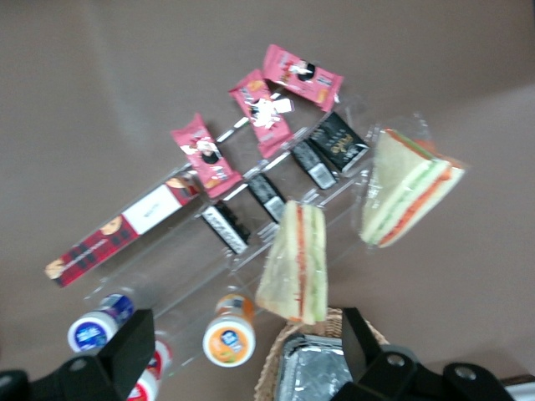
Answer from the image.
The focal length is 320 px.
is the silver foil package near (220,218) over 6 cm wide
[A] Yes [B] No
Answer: [B]
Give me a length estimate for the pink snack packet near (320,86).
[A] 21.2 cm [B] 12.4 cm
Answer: [B]
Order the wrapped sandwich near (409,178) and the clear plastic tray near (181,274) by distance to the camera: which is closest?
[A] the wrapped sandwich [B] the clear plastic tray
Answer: [A]
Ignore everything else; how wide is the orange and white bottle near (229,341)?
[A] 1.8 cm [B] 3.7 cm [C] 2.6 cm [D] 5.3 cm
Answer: [D]
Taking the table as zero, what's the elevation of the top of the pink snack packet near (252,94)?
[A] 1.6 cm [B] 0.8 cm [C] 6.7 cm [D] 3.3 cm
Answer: [C]
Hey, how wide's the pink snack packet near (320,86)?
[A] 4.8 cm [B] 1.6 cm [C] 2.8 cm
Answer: [A]
